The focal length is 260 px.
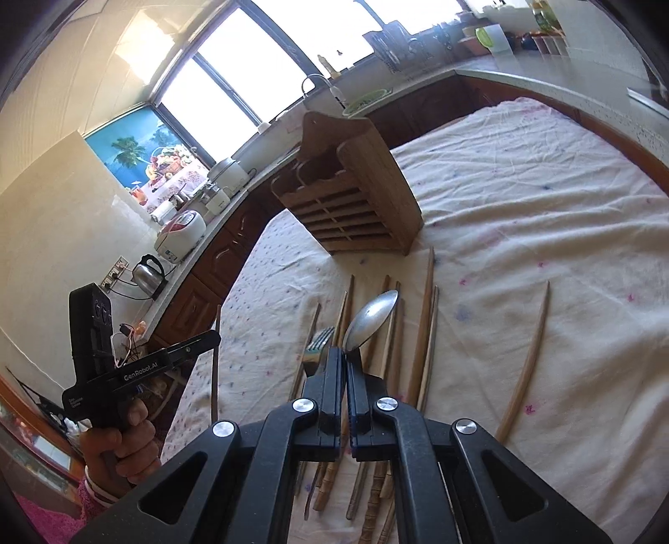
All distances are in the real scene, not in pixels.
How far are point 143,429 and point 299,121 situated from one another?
1982 mm

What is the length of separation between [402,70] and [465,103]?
51.6cm

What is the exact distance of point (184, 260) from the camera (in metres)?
1.26

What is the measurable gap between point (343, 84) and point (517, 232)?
174.2cm

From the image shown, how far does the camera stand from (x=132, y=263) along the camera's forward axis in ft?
4.09

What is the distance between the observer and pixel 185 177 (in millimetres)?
1853

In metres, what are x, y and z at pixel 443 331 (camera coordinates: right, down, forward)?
(0.083, 0.035, 0.194)

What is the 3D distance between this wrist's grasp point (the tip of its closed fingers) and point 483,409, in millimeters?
102

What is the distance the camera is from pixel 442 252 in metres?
0.25

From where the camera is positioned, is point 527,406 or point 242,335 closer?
point 527,406

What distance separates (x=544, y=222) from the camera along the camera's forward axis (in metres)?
0.18

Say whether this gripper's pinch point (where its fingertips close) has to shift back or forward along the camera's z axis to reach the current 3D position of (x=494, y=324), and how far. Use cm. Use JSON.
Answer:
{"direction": "forward", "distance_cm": 3.8}

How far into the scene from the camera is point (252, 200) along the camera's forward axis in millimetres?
1559

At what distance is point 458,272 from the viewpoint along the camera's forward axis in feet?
0.72

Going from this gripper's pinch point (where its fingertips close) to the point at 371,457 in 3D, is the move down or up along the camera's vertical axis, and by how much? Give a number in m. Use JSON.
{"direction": "down", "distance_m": 0.017}

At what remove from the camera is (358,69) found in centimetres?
124.8

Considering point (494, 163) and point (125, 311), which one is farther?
point (125, 311)

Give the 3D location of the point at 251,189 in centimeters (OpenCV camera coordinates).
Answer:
(-57.2, -63.2, 152.1)

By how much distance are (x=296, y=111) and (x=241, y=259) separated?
1.17 metres

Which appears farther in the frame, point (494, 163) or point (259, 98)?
point (259, 98)

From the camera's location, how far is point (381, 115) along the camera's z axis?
3.485ft

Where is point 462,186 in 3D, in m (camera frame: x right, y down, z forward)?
(0.162, -0.134, 0.295)

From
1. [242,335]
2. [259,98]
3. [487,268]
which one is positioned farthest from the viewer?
[259,98]

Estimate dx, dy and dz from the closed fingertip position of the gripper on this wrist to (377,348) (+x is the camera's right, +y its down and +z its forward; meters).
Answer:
(0.032, 0.018, 0.094)

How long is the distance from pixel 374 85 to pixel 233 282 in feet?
5.01

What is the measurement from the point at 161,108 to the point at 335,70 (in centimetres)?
179.5

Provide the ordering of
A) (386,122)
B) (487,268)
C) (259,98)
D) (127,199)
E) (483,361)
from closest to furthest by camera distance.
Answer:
(483,361) → (487,268) → (386,122) → (127,199) → (259,98)
